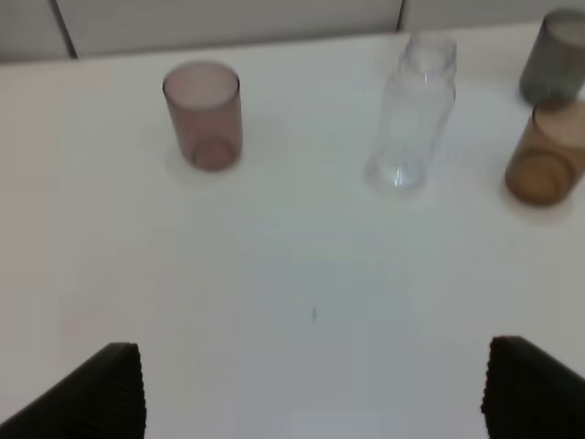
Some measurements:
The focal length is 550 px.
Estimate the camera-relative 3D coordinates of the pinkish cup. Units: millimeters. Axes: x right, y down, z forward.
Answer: (-84, -118, 526)
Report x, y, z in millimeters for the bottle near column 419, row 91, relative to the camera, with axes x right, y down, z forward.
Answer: (107, -104, 468)
